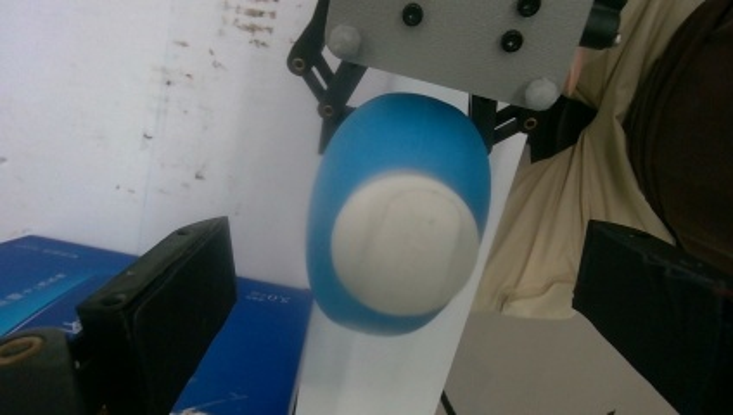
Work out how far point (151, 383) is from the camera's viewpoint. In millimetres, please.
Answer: 63 millimetres
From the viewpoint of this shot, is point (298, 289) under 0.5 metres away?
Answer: yep
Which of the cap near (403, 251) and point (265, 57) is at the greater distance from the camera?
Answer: point (265, 57)
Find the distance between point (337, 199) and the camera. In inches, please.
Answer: 4 inches
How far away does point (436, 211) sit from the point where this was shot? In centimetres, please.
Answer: 9 centimetres
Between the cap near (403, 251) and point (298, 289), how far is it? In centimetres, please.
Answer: 25 centimetres
